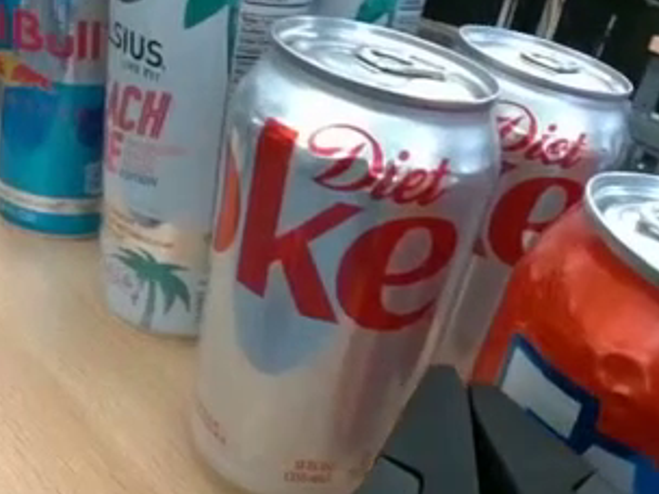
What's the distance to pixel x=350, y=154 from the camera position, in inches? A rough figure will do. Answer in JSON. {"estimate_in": 6}
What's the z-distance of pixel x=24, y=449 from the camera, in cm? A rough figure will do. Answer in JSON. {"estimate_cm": 20}
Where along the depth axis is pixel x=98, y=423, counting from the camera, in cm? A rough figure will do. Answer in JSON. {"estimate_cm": 21}
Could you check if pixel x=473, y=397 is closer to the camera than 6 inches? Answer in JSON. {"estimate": true}
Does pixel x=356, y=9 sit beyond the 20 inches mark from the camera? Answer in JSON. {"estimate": false}
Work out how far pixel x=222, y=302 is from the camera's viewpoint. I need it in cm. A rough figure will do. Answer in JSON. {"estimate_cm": 18}
